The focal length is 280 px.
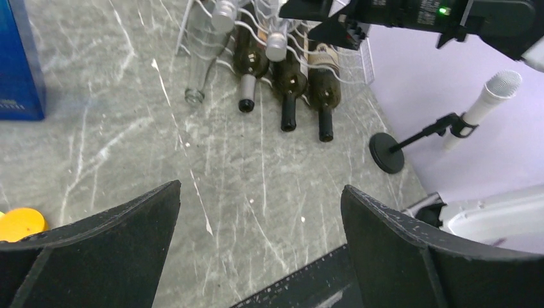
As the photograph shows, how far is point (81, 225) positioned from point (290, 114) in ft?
1.53

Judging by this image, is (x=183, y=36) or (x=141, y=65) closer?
(x=141, y=65)

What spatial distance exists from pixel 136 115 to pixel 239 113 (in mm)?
185

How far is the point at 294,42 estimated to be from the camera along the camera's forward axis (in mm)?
572

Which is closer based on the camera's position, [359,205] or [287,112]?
[359,205]

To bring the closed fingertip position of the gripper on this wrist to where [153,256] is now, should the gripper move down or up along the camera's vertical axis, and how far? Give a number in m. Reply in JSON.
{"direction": "down", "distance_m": 0.025}

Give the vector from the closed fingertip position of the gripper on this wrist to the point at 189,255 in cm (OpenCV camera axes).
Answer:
(-11.0, 12.3, 24.2)

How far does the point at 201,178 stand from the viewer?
1.462 feet

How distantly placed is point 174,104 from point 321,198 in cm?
32.7

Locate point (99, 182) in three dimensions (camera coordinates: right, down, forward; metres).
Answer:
(-0.233, 0.036, 0.371)

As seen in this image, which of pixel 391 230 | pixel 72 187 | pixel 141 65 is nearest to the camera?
pixel 391 230

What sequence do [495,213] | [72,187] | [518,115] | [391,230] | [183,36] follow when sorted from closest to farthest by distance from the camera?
1. [391,230]
2. [72,187]
3. [495,213]
4. [183,36]
5. [518,115]

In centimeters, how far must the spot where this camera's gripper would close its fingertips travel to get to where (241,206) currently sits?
32.2

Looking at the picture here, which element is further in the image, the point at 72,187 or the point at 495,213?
the point at 495,213

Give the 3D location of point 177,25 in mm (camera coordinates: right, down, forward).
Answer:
(-188, -261, 551)

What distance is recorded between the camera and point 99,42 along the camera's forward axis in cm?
45.4

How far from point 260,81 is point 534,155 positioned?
0.61 m

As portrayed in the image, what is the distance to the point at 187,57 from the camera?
531 millimetres

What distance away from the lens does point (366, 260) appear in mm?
109

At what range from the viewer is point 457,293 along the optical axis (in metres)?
0.06

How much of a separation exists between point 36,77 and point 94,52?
0.14 m

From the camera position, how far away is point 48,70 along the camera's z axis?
0.40 m

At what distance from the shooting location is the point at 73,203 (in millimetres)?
348

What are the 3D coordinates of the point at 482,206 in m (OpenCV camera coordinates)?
(0.327, 0.079, 0.424)

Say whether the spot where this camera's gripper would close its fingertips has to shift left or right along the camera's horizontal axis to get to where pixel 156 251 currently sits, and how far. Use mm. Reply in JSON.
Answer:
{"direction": "left", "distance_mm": 44}

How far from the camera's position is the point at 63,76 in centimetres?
40.4

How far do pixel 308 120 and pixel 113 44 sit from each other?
0.40 meters
